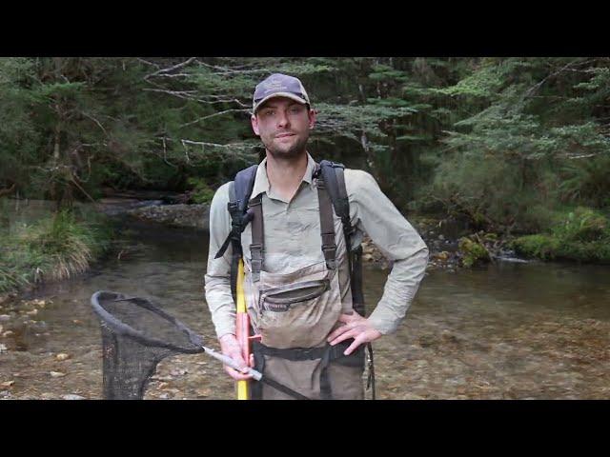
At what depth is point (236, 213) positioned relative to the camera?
7.72ft

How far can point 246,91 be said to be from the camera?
530 inches

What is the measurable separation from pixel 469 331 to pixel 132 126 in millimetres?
8087

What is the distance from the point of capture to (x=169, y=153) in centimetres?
1380

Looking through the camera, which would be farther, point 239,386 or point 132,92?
point 132,92

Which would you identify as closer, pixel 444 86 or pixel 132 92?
pixel 132 92

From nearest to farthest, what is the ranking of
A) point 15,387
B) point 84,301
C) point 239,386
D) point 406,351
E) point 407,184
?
point 239,386 < point 15,387 < point 406,351 < point 84,301 < point 407,184

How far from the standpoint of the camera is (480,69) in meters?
13.5

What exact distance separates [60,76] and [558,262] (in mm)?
10315

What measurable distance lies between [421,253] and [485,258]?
11186 mm

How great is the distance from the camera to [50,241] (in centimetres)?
1095

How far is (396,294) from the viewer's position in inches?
95.2

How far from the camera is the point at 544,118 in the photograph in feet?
42.9

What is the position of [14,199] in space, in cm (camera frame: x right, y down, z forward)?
(-551, -55, 1192)

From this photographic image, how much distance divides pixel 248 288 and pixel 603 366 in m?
5.65

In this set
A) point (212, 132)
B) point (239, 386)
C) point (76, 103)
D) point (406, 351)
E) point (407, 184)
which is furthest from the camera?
point (407, 184)

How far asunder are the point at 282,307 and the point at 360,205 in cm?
47

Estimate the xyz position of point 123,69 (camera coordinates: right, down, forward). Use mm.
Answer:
(-3626, -3188, 12547)

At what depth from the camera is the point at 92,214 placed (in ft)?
44.4

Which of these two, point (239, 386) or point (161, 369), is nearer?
point (239, 386)

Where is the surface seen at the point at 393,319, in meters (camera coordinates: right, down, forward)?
(0.34, 0.35, 2.41)

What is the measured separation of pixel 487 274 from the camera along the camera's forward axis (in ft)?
38.9

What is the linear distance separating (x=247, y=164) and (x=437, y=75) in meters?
6.17
